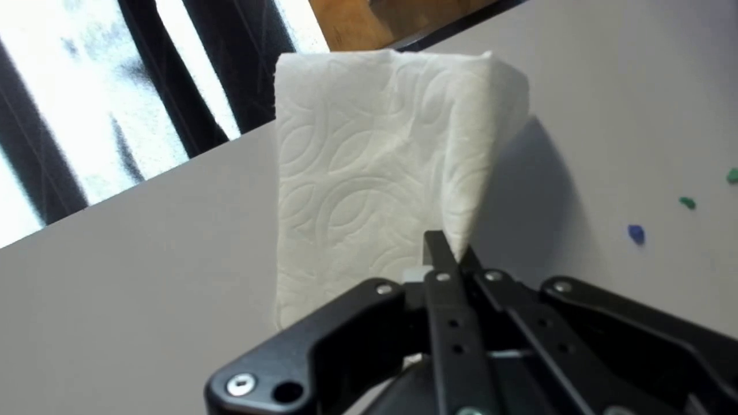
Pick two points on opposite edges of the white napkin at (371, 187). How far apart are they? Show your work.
Physical span ≈ 8.2 cm
Endpoints: (279, 188), (485, 187)
Apparent span = √((485 - 279)² + (188 - 187)²) = 206 px
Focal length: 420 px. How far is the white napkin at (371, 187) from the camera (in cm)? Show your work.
Depth = focal length × physical span / apparent span = 420 × 8.2 / 206 = 16.7 cm
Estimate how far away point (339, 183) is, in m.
0.170
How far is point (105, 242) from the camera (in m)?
0.219
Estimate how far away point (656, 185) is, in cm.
19.0
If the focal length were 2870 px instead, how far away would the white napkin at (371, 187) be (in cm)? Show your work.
Depth = focal length × physical span / apparent span = 2870 × 8.2 / 206 = 114.2 cm
